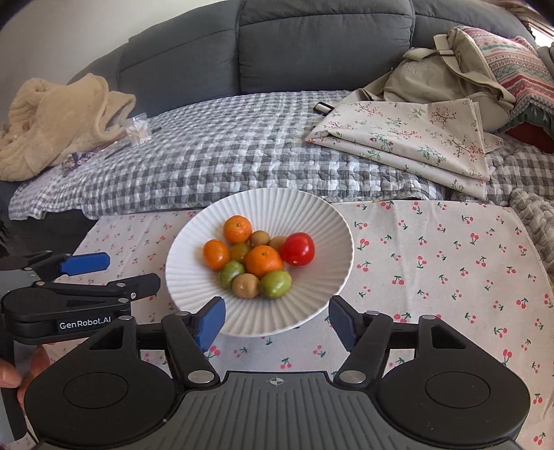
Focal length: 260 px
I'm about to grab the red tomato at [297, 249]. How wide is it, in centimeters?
3.9 centimeters
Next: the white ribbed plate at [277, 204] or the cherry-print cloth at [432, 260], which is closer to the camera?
the cherry-print cloth
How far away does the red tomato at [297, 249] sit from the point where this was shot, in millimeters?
276 millimeters
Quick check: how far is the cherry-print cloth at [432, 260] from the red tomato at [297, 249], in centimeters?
16.7 centimeters
